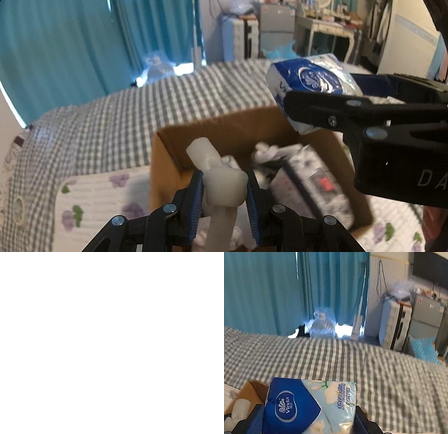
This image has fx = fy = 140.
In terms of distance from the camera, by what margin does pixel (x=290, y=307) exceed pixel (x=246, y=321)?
About 69.5 cm.

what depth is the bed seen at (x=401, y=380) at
About 37.2 cm.

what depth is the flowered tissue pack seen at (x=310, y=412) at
About 9.3 cm.

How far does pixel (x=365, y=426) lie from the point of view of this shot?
About 8.1 cm.

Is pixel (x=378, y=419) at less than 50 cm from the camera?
Yep.

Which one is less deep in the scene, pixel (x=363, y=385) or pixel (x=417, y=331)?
Pixel (x=363, y=385).

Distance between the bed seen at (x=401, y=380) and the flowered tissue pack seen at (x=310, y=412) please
About 35.2 cm.

